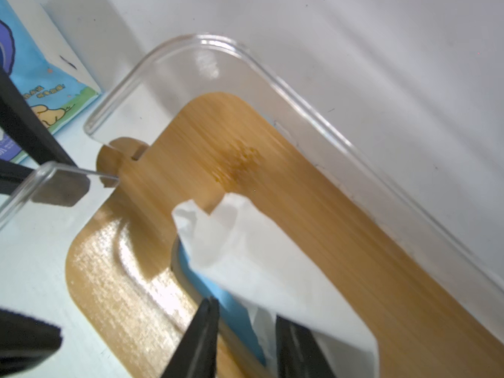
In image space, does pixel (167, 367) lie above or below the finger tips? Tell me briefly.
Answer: In the image, pixel (167, 367) is below the finger tips.
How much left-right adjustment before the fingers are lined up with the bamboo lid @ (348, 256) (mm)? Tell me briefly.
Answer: Probably 40 mm to the right.
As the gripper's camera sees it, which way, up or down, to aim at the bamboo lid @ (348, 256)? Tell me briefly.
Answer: Up from the camera's view.
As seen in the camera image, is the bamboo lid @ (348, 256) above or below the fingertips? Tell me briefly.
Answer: In the camera image, the bamboo lid @ (348, 256) is above the fingertips.
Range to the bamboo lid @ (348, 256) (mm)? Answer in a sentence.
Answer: It's about 96 mm away.
